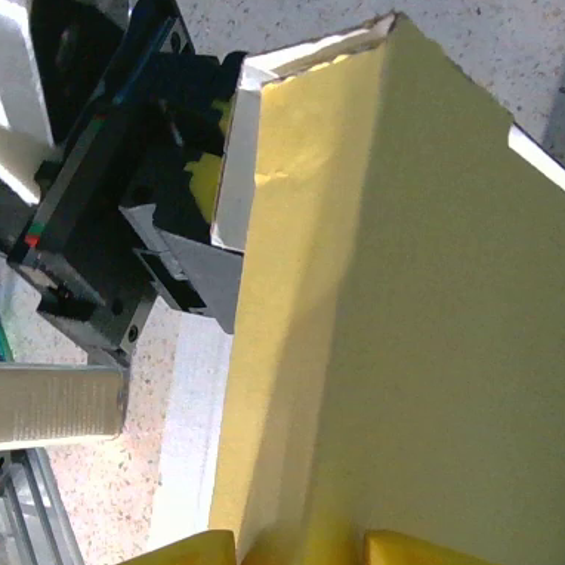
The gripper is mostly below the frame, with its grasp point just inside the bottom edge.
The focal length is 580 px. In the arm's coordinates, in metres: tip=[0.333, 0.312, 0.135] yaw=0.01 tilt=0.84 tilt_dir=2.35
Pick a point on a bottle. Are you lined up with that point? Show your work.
Bottle: at (22, 403)
Spot straight below the gripper: (299, 559)
Error right in the image ≈ -0.225 m
Error up in the image ≈ 0.028 m
Image right, in the arm's axes = (cos(yaw), sin(yaw)) = (cos(0.01), sin(0.01)) = (1.000, 0.010)
Image up, in the arm's axes = (-sin(yaw), cos(yaw)) = (-0.010, 1.000)
Move = error right * image right + error up * image up = -0.225 * (1.000, 0.010) + 0.028 * (-0.010, 1.000) = (-0.225, 0.026) m
Goal = tip + move = (0.333, 0.312) + (-0.225, 0.026) = (0.108, 0.338) m
Length of the move = sqrt((-0.225)^2 + 0.026^2) = 0.226 m
Lined up (within 0.02 m)? 0.226 >= 0.02, so no
